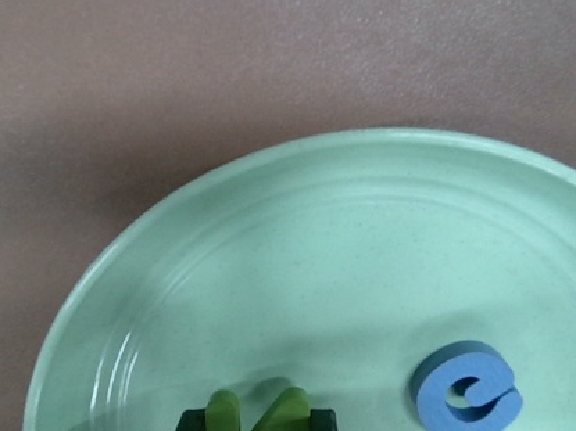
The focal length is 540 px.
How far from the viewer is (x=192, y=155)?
6.05 inches

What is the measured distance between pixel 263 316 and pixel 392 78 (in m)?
0.077

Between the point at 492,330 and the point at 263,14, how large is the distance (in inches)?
4.43

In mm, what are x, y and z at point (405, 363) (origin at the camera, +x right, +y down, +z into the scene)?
(36, 46, 162)

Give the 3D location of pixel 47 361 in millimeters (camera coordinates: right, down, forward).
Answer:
(-63, 38, 139)

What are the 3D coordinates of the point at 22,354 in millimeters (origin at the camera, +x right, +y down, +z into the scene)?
(-84, 44, 167)

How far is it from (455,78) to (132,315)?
0.112 metres

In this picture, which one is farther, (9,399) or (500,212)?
(9,399)

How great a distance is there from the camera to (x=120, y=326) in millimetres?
153

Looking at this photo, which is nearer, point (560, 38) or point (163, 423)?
point (560, 38)

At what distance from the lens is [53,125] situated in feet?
0.500

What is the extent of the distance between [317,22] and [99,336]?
0.343ft

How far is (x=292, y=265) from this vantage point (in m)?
0.155

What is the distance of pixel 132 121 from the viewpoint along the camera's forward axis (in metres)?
0.152

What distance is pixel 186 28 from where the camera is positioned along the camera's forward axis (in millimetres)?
146

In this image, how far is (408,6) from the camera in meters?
0.144

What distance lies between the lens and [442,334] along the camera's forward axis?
0.526 feet

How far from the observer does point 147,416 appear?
6.50 inches

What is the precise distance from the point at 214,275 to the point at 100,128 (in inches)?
2.06
